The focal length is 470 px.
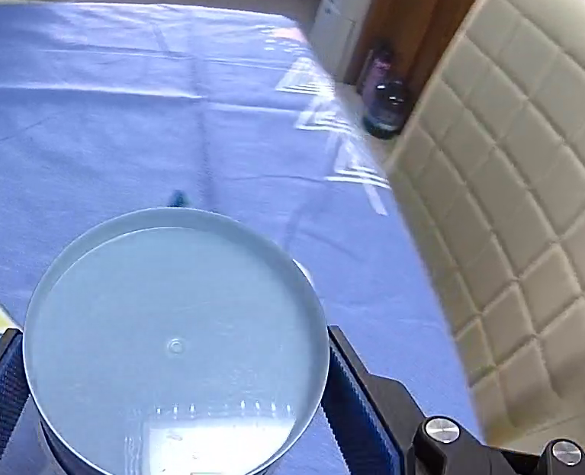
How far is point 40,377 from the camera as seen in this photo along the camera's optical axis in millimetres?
84

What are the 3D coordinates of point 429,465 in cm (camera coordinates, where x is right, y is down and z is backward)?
(2.6, 4.0, -7.5)

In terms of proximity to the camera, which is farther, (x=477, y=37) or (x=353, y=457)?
(x=477, y=37)

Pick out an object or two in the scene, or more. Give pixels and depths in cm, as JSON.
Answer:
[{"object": "blue bottle", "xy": [384, 107], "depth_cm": 179.3}, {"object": "blue cup", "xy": [176, 403], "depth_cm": 9.3}]

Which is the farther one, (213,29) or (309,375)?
(213,29)

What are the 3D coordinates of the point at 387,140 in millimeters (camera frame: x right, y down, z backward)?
(397, -381, -1859)

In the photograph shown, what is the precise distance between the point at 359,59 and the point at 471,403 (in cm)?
199.0

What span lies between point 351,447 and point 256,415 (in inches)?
0.87

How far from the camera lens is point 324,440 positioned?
22.7 cm

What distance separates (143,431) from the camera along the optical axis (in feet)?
0.285

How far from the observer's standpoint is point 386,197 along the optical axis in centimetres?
37.0

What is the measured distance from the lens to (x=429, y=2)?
1.587m

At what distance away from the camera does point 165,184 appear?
306 millimetres

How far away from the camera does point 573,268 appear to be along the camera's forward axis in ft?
1.222

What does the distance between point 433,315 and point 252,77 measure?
270 mm

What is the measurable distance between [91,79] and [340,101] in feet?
0.769

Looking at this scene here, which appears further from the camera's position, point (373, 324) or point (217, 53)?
point (217, 53)

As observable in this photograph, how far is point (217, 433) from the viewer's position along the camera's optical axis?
92 mm
